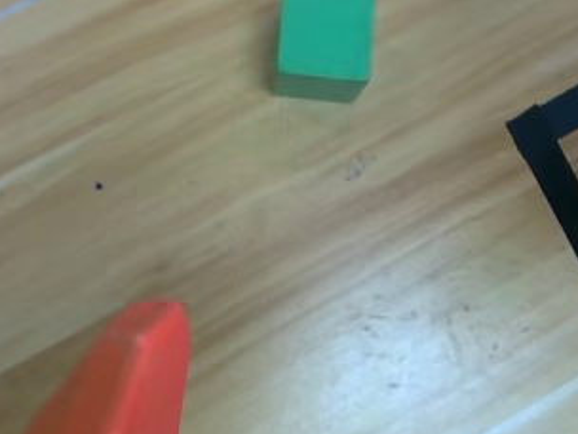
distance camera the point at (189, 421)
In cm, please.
34.9
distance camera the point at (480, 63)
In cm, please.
37.5
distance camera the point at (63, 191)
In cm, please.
35.4
